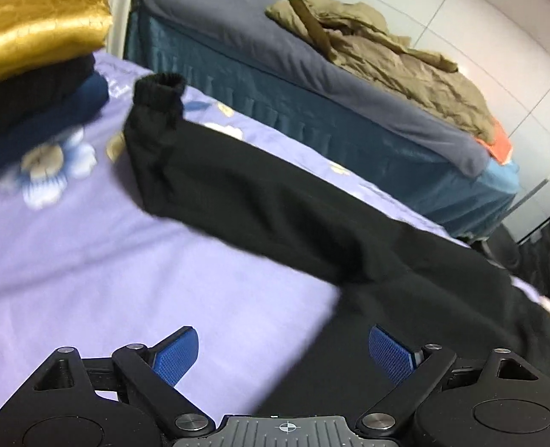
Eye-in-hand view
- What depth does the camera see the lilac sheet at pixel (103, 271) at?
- 10.0 in.
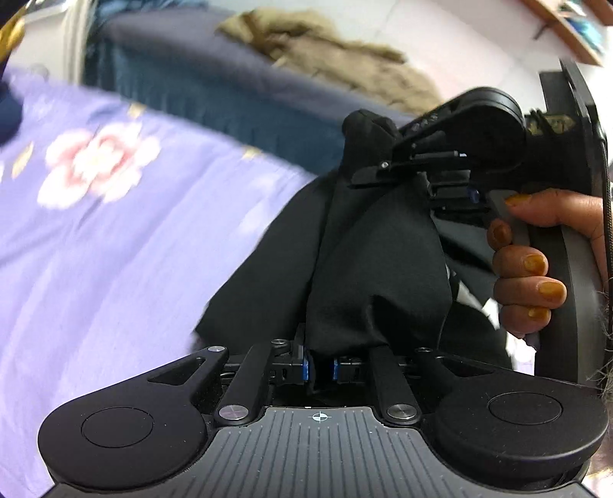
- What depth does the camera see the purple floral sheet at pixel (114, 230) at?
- 7.8 in.
